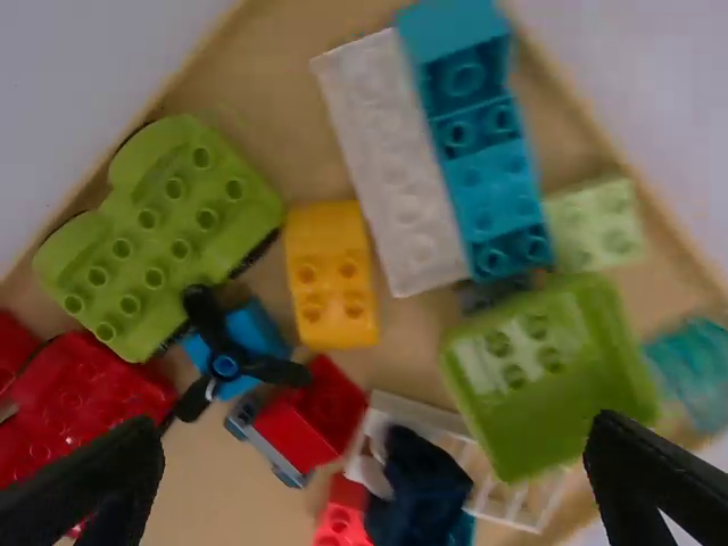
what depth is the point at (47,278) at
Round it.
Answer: Approximately 17 centimetres.
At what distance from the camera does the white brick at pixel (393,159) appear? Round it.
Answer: Approximately 17 centimetres.
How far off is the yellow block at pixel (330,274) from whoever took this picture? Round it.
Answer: Approximately 18 centimetres.
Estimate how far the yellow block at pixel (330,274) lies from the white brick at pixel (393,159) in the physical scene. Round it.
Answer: Approximately 5 centimetres.
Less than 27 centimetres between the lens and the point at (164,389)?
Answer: Yes.
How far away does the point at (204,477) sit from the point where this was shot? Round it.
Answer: Approximately 23 centimetres.
